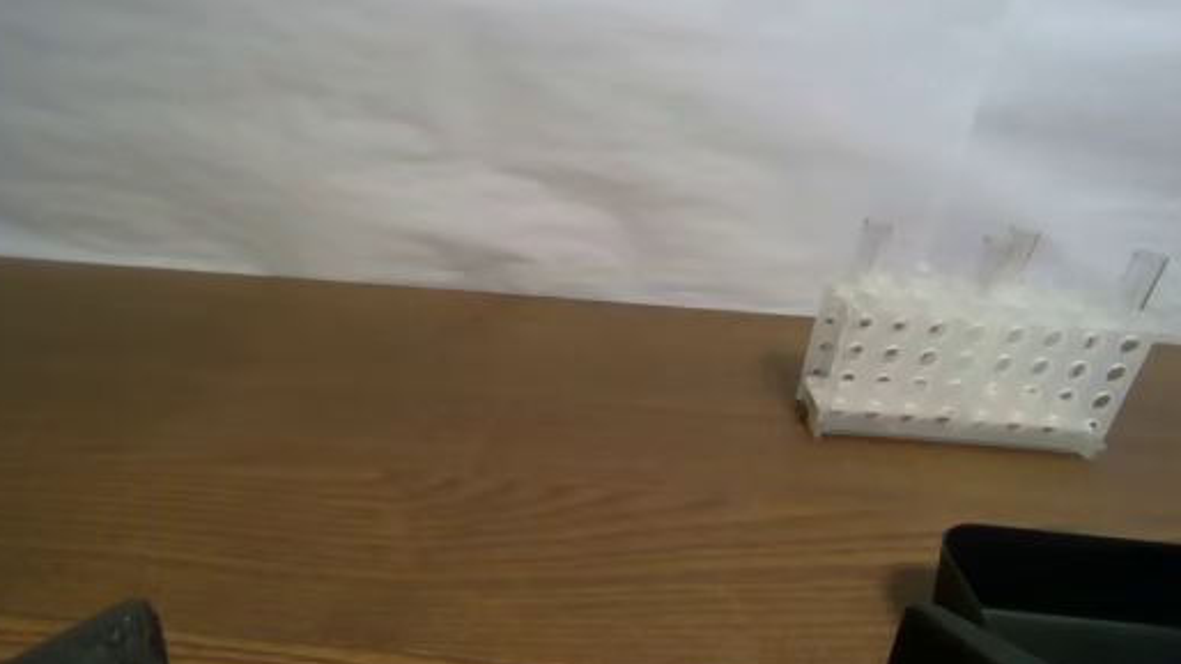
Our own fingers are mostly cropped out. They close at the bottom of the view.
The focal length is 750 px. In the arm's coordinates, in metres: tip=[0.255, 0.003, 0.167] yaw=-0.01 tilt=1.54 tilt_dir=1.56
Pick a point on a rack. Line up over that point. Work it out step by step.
Rack: pixel (975, 366)
Going straight down, the gripper lands: below the image
Gap right in the image ≈ 0.264 m
Gap up in the image ≈ 0.329 m
Image right, in the arm's axes = (cos(yaw), sin(yaw)) = (cos(-0.01), sin(-0.01)) = (1.000, -0.010)
Image up, in the arm's axes = (-sin(yaw), cos(yaw)) = (0.010, 1.000)
Move = gap right · image right + gap up · image up = 0.264 · (1.000, -0.010) + 0.329 · (0.010, 1.000) = (0.267, 0.326) m
New position = tip + move = (0.255, 0.003) + (0.267, 0.326) = (0.522, 0.329) m
Length of the move = √(0.267² + 0.326²) = 0.421 m
Lined up before moving (within 0.02 m)? 0.421 ≥ 0.02, so no
